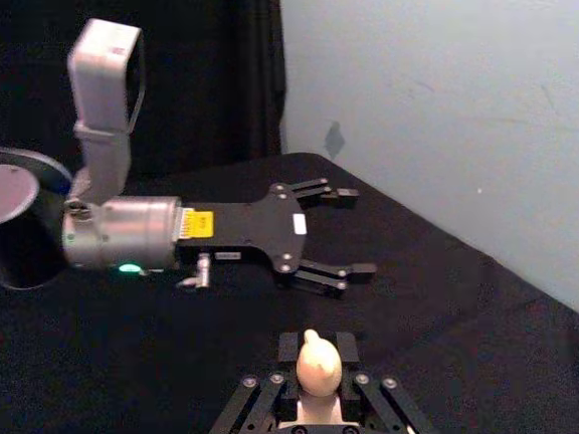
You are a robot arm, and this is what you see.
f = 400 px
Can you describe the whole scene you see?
A silver and black robot arm with an open two-fingered gripper reaches in from the left over a black surface. At the bottom, my own gripper's fingers are around a pale, rounded object. Behind are a dark curtain and a plain, light bluish-grey wall.

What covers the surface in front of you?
Black cloth or a black covering

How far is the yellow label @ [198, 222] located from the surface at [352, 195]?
roughly 12.9 centimeters

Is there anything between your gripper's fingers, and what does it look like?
Yes, there is a pale, rounded object with a small nub on top between the fingers.

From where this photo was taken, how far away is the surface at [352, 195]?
Looks like 33.7 centimeters.

